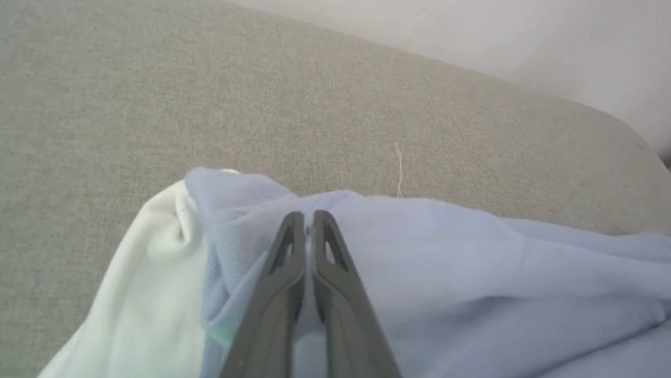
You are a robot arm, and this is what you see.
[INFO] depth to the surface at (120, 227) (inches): 6
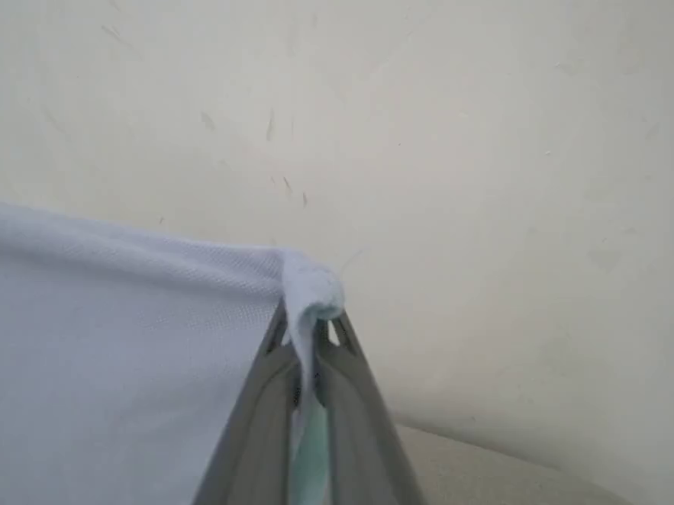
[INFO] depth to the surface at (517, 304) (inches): 15
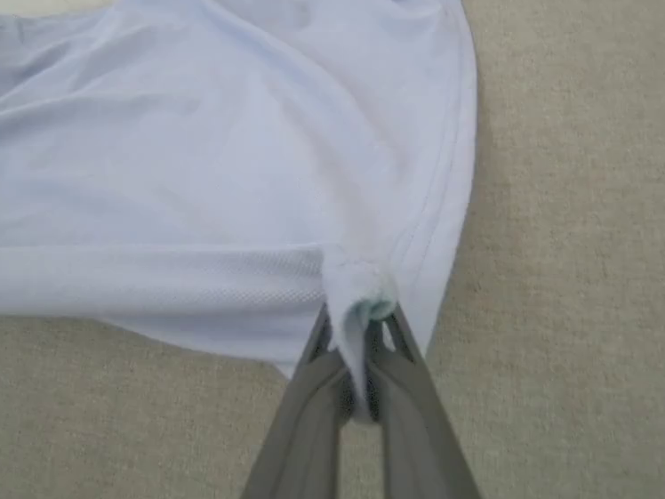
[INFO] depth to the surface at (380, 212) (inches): 8
